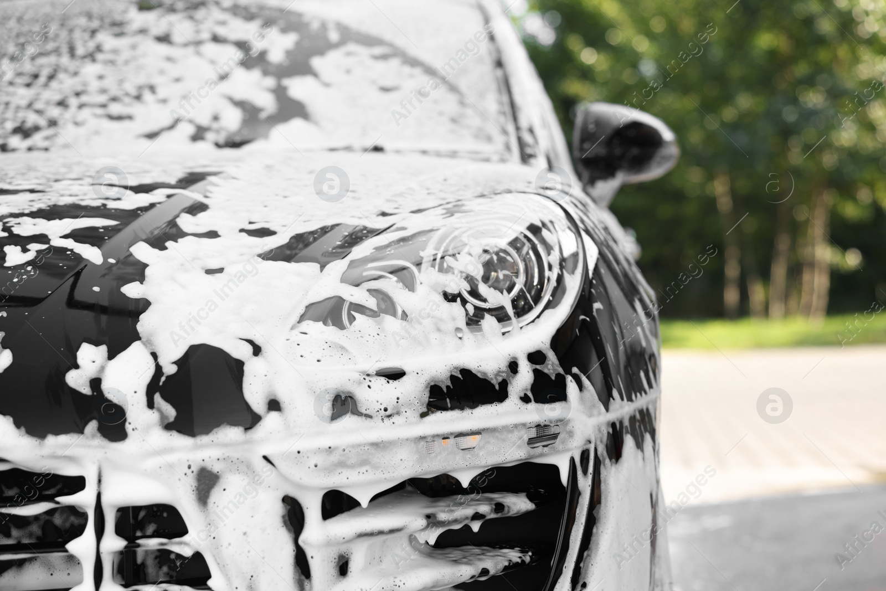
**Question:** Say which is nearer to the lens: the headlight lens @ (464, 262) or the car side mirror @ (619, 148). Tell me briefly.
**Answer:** Looks like the headlight lens.

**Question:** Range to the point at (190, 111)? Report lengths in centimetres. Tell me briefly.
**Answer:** Depth: 273cm.

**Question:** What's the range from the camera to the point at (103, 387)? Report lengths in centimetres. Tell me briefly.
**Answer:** 188cm, roughly.

